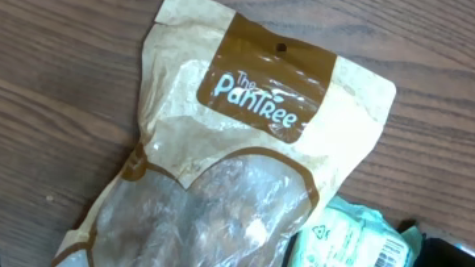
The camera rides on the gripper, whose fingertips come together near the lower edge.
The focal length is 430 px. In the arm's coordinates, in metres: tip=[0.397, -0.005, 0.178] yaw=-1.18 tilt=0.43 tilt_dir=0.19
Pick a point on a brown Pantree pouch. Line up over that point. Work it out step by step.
Brown Pantree pouch: pixel (265, 112)
Spot straight below the gripper: (173, 157)
Offset right in the picture ~ 0.054 m
Offset up in the picture ~ 0.025 m
Picture right, in the arm's axes = (cos(yaw), sin(yaw)) = (cos(-1.18), sin(-1.18)) = (0.381, -0.925)
Picture up, in the arm's axes = (-sin(yaw), cos(yaw)) = (0.925, 0.381)
Move = offset right * picture right + offset up * picture up = 0.054 * (0.381, -0.925) + 0.025 * (0.925, 0.381) = (0.044, -0.040) m
Target = tip + move = (0.397, -0.005) + (0.044, -0.040) = (0.441, -0.045) m
Length of the move = sqrt(0.044**2 + (-0.040)**2) = 0.059 m
Lined up before moving (within 0.02 m)? 0.059 >= 0.02, so no
